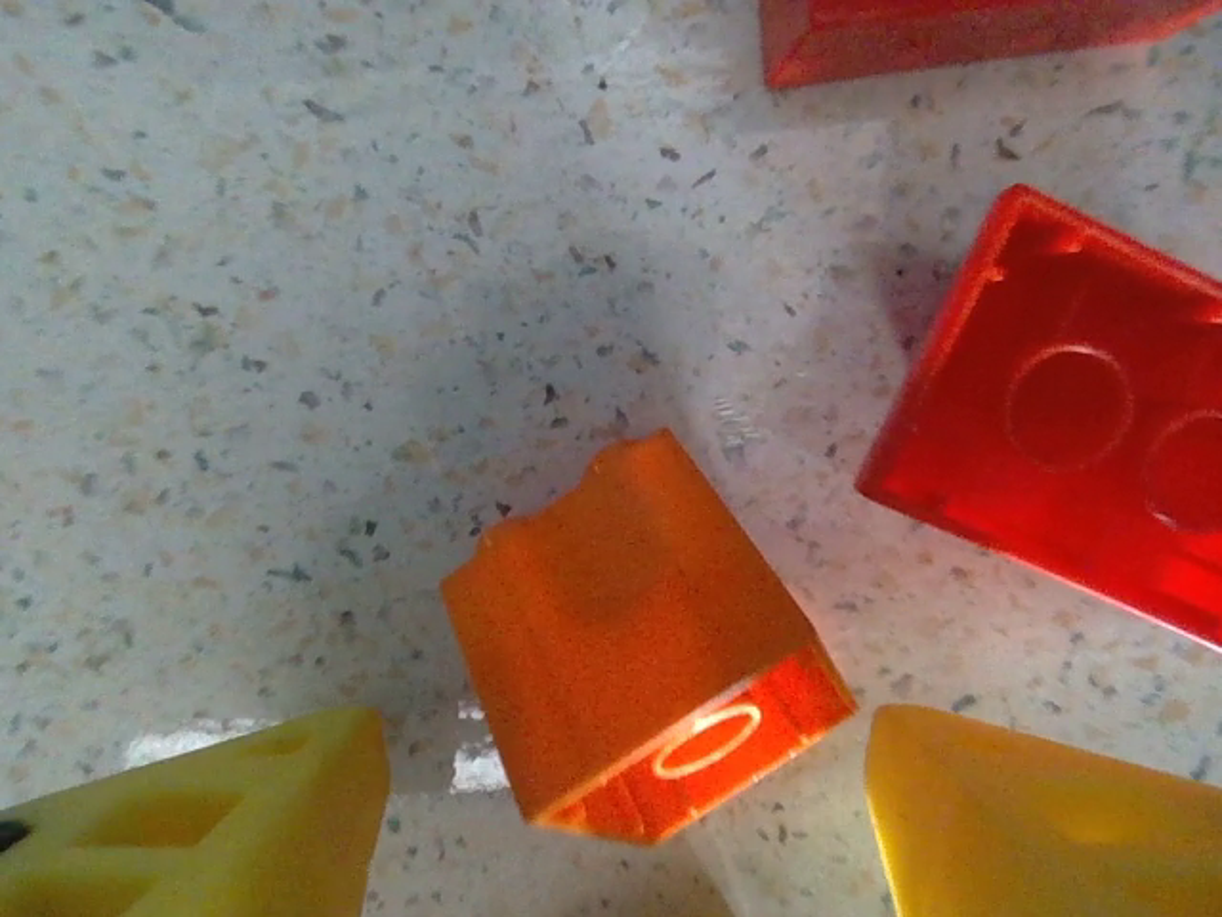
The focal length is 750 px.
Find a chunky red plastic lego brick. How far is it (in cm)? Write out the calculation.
Location: (1051, 434)
Edges: (1039, 564), (1170, 258)
Span in the image = sqrt((1170 - 1039)**2 + (564 - 258)**2) = 333 px
Real span ~ 3.1 cm
Depth = focal length * real span / span in the image = 750 * 3.1 / 333 = 7.0 cm
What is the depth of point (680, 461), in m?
0.08
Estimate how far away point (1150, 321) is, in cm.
7.1
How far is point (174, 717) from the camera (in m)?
0.10
